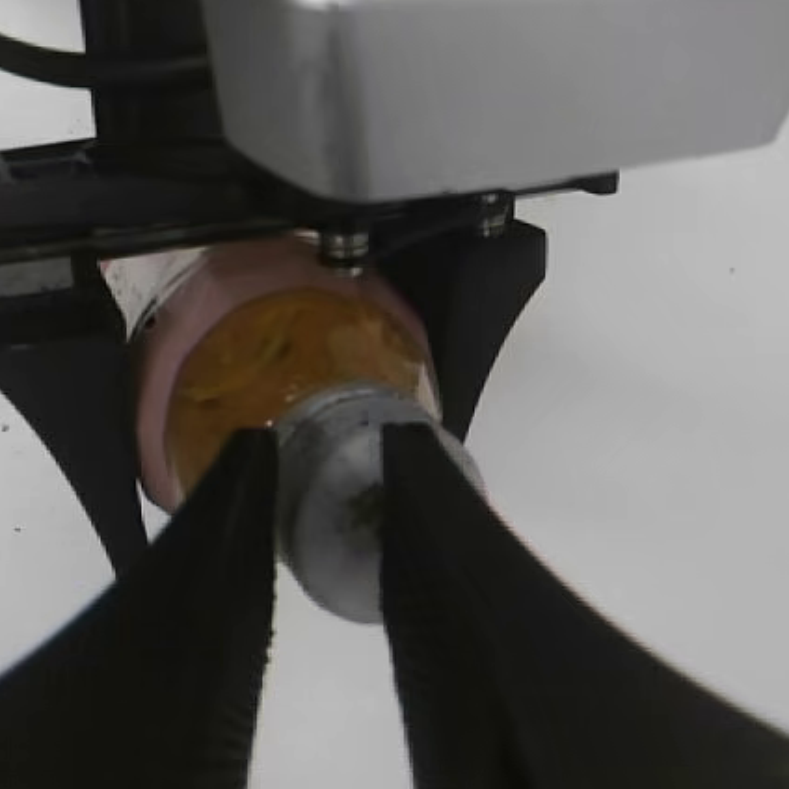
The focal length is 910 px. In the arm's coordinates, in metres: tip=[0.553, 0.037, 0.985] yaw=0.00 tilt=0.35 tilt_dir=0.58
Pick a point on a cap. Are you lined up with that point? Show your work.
Cap: at (341, 520)
Where the gripper would land: (334, 499)
Error right in the picture ≈ -0.002 m
Error up in the picture ≈ 0.002 m
Picture right, in the arm's axes = (cos(yaw), sin(yaw)) = (cos(0.00), sin(0.00)) = (1.000, 0.000)
Picture up, in the arm's axes = (-sin(yaw), cos(yaw)) = (0.000, 1.000)
Move = error right × picture right + error up × picture up = -0.002 × (1.000, 0.000) + 0.002 × (0.000, 1.000) = (-0.002, 0.002) m
Goal = tip + move = (0.553, 0.037) + (-0.002, 0.002) = (0.551, 0.039) m
Distance to move = √((-0.002)² + 0.002²) = 0.003 m
Lined up (within 0.02 m)? 0.003 < 0.02, so yes
